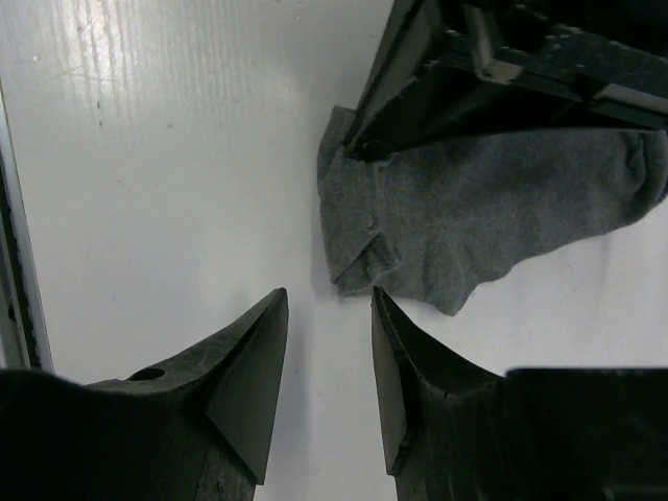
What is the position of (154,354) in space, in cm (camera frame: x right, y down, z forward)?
(-8.9, 5.0, 19.4)

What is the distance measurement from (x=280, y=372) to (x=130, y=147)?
116 millimetres

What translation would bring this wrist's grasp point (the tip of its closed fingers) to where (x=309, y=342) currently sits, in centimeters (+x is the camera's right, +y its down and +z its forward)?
(-1.2, 3.1, 6.6)

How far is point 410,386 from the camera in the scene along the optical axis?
68 mm

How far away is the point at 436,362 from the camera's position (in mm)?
83

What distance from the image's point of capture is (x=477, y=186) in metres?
0.220

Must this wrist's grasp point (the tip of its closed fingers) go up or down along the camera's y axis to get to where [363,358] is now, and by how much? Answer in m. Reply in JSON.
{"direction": "down", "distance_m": 0.042}

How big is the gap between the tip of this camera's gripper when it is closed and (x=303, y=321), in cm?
6.8

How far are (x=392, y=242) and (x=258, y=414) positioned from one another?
12.6cm

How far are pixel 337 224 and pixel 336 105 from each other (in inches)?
2.24

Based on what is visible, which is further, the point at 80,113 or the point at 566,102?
the point at 80,113

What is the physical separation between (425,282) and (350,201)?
0.210 ft

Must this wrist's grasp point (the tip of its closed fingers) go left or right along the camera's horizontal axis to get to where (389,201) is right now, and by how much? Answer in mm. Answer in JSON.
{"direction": "right", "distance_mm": 29}

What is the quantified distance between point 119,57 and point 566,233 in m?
0.246

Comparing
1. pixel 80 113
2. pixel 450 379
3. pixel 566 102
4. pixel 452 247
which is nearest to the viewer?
pixel 450 379

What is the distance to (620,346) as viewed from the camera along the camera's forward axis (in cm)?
28.2

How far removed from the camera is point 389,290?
0.719ft

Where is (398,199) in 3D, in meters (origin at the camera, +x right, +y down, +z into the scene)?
(0.028, -0.025, 0.209)

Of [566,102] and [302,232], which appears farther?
[302,232]

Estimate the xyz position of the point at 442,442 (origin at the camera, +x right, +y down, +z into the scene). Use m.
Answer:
(0.013, 0.025, 0.054)

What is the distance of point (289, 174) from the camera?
0.645 feet

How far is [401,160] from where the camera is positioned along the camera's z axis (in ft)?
0.678

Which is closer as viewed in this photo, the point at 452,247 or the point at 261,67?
the point at 261,67

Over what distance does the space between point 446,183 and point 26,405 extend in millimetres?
203

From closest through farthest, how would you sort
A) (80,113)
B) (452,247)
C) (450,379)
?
(450,379), (80,113), (452,247)

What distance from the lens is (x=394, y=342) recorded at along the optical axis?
9.5cm

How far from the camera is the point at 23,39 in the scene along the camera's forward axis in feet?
0.518
